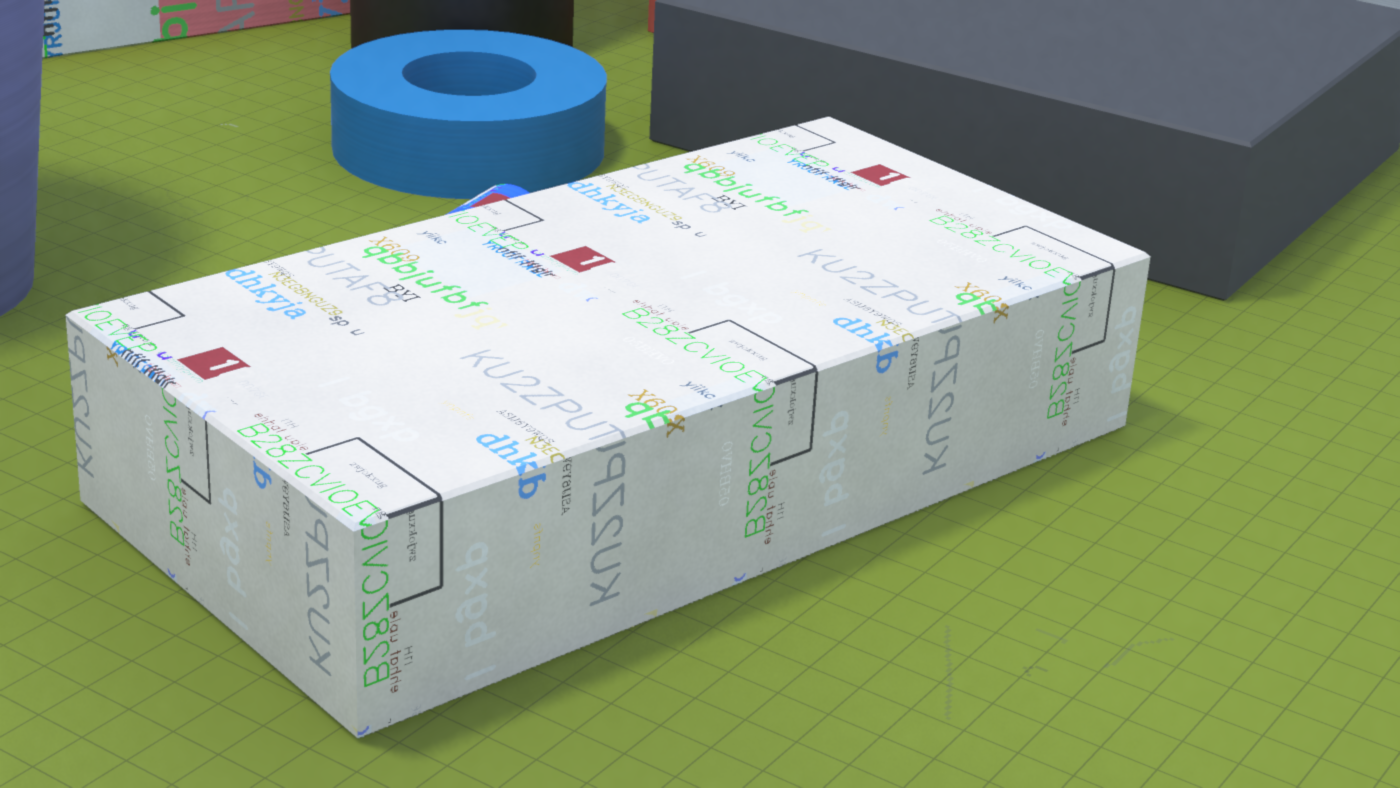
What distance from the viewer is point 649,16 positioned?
0.648 metres

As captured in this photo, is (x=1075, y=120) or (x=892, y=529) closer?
(x=892, y=529)

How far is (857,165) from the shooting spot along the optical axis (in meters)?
0.463

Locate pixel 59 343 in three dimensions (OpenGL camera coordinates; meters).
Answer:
(-0.126, 0.010, -0.458)

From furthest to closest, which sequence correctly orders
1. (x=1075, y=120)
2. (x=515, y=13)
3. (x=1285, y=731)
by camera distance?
(x=515, y=13) → (x=1075, y=120) → (x=1285, y=731)

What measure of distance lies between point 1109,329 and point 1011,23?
0.470 ft

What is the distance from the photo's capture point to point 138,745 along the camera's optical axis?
0.341 m

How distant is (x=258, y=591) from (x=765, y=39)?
0.234 m

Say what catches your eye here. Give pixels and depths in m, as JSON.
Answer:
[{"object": "box", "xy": [589, 403], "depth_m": 0.365}]

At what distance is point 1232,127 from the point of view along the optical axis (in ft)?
1.625

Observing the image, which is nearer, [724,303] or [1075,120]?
[724,303]

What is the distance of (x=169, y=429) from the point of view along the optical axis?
0.366 m

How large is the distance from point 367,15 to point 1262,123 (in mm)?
238

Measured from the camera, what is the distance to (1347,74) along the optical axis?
1.750 ft

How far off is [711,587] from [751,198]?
3.64 inches

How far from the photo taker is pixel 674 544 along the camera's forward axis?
374mm

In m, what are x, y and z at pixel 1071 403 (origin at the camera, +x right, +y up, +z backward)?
(0.069, -0.002, -0.432)

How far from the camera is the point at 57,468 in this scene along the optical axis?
0.413m
